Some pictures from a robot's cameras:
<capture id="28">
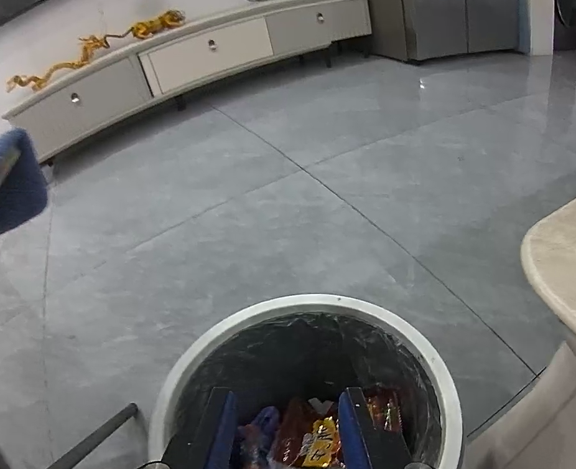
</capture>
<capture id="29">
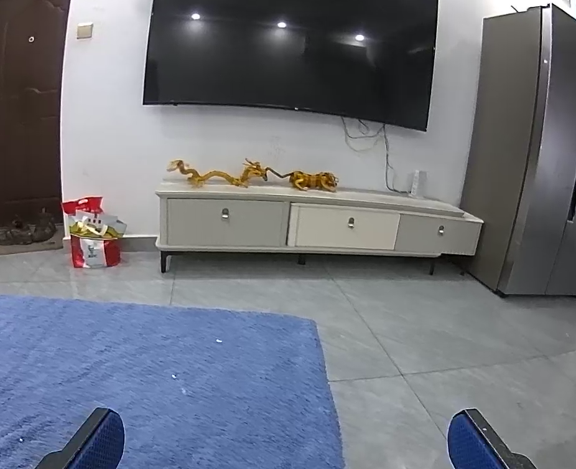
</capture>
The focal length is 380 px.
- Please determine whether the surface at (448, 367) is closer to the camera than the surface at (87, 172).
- Yes
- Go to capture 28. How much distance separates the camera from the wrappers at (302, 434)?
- Roughly 0.342 m.
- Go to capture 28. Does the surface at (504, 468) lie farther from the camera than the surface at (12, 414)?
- No
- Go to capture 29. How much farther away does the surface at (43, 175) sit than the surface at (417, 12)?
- 0.469 m.
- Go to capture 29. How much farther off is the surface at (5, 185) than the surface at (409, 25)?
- That's about 0.395 m.
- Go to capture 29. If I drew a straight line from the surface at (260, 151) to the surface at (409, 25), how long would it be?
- Around 1.141 m, point to point.
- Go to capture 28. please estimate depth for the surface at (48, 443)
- Roughly 0.538 m from the viewpoint.
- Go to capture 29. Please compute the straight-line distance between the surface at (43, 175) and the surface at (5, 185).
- Roughly 0.350 m.
